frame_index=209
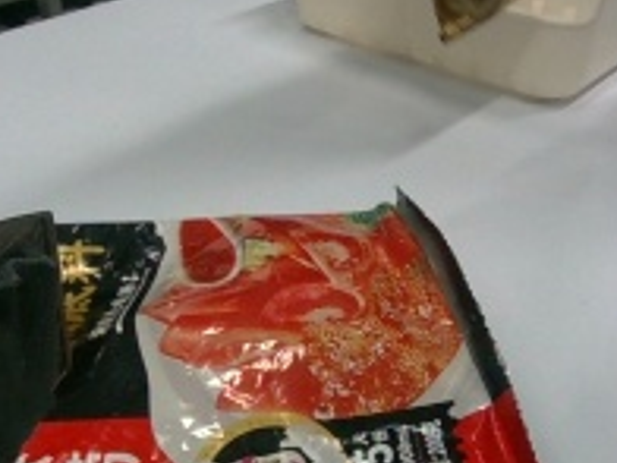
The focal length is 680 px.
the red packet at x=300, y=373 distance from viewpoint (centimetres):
18.4
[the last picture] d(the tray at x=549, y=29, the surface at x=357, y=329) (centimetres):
24.9
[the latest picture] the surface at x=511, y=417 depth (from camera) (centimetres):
16.7
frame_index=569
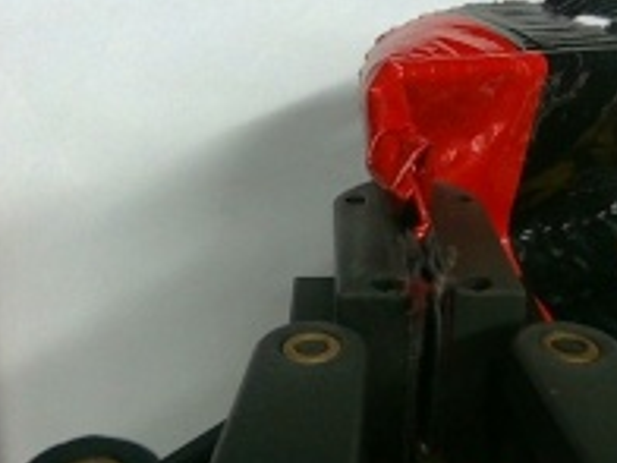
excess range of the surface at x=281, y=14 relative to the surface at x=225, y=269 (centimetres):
2.4
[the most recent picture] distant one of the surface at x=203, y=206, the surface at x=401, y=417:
surface at x=203, y=206
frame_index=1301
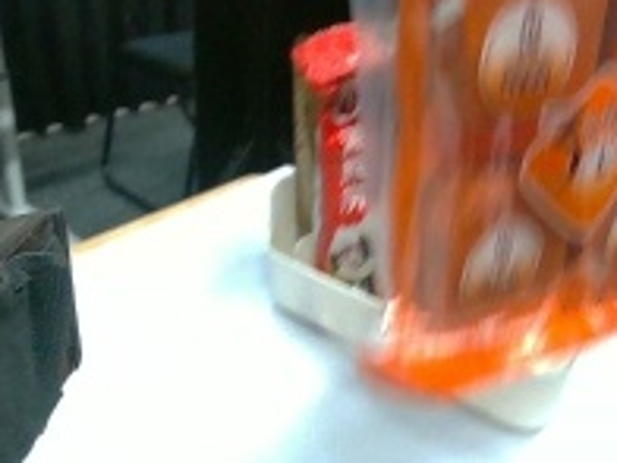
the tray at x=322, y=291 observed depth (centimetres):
45.4
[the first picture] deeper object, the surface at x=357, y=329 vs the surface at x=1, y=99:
surface at x=1, y=99
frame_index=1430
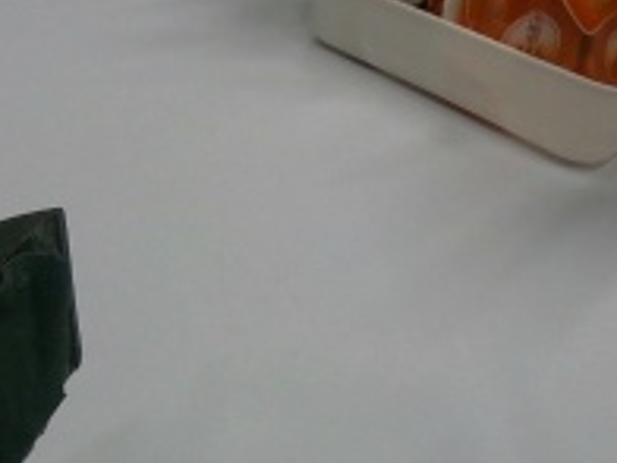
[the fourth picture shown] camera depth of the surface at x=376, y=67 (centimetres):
43.5
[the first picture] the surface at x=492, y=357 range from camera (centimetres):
18.7
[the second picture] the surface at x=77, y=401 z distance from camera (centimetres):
14.6
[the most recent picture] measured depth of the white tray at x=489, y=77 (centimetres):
37.2
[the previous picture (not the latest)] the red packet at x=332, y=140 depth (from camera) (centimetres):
42.4
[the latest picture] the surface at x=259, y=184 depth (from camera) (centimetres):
31.4
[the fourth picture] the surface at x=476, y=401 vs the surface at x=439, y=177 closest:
surface at x=476, y=401
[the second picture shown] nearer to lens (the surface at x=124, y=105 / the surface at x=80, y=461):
surface at x=80, y=461
